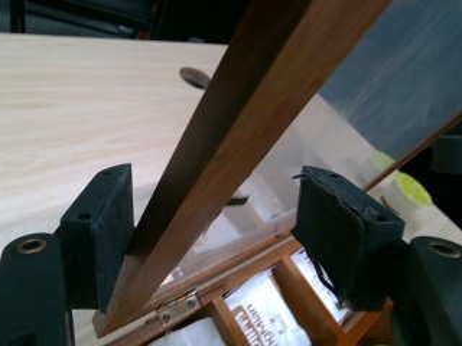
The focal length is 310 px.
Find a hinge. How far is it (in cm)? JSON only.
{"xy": [176, 309], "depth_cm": 16.0}
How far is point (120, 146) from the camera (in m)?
0.287
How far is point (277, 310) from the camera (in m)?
0.197
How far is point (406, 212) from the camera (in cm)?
39.6
